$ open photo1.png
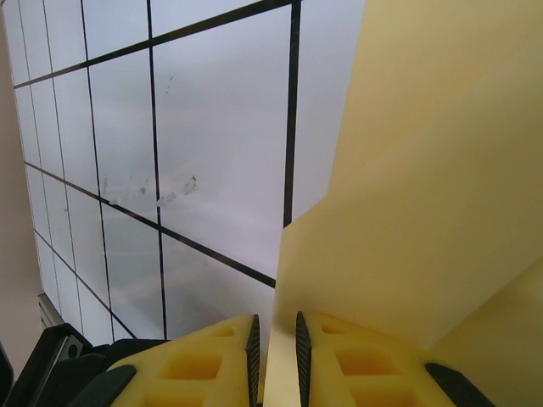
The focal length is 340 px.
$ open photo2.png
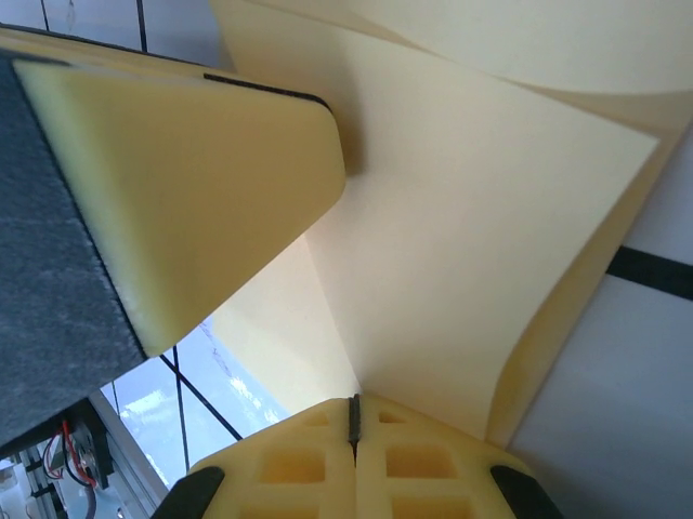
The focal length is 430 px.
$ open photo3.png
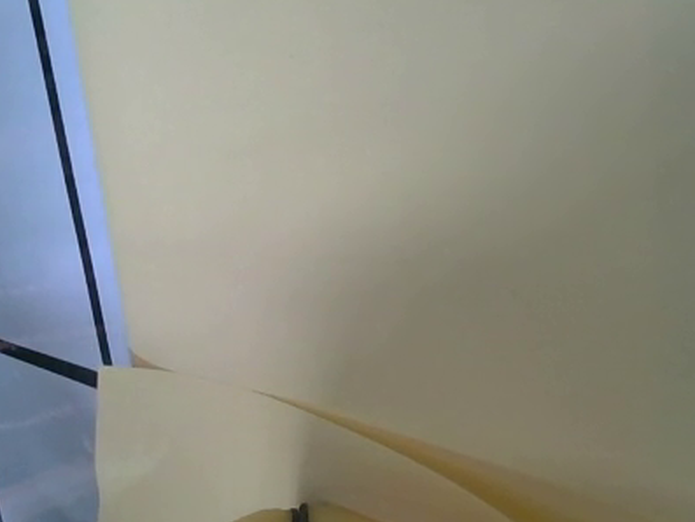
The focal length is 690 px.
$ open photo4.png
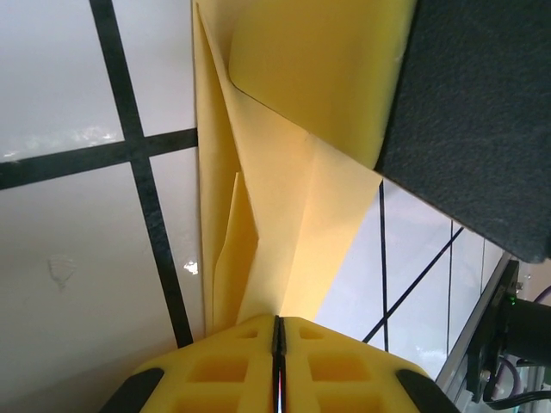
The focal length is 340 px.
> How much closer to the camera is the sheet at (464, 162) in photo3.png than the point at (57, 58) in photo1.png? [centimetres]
22.6
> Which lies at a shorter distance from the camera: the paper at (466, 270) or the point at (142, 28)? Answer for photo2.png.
paper at (466, 270)
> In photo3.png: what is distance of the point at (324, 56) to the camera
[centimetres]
7.3
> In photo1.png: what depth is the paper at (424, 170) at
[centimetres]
8.0
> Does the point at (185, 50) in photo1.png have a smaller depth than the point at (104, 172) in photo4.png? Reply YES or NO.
NO
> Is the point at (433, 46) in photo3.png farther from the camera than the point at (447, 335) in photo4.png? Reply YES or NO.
NO
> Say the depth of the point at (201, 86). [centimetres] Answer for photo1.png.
14.6
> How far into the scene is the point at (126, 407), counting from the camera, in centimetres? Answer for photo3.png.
11.9
